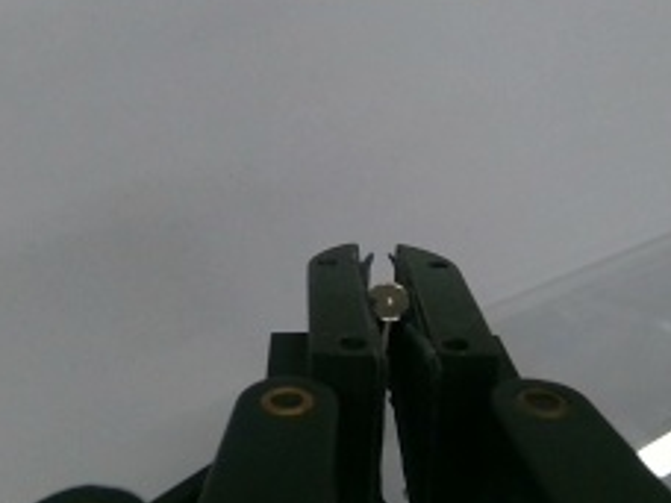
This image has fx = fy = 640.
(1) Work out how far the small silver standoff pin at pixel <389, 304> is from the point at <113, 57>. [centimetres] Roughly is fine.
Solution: About 12 cm
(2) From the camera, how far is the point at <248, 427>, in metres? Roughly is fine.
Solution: About 0.07 m
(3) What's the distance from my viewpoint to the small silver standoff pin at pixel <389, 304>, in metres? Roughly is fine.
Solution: About 0.10 m
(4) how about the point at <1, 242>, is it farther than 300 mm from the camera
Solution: No
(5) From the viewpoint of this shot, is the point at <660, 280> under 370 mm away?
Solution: Yes
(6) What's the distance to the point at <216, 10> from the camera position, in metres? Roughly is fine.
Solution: About 0.18 m
